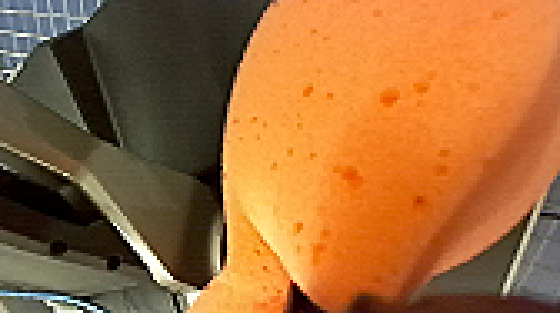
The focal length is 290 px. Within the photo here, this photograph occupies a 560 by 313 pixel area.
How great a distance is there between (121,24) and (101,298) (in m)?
0.30

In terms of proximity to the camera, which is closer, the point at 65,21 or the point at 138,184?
the point at 138,184

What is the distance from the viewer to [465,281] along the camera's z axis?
0.21 metres

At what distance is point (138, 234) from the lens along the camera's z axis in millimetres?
195

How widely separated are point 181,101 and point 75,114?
0.15m

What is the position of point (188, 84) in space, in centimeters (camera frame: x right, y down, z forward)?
(-9.3, -8.3, 32.4)

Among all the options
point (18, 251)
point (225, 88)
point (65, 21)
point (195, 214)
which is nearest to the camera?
point (18, 251)

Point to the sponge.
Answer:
(375, 141)

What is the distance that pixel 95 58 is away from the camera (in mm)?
382

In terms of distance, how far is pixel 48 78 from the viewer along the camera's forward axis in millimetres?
368

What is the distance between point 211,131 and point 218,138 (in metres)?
0.01

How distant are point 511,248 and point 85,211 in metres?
0.30

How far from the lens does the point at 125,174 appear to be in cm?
20.4

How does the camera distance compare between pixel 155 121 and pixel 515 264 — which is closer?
pixel 515 264

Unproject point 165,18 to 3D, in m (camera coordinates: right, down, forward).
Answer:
(-0.119, -0.157, 0.323)

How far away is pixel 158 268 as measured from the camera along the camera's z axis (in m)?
0.20

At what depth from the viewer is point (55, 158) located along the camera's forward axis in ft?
0.61

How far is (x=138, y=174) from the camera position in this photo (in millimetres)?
210
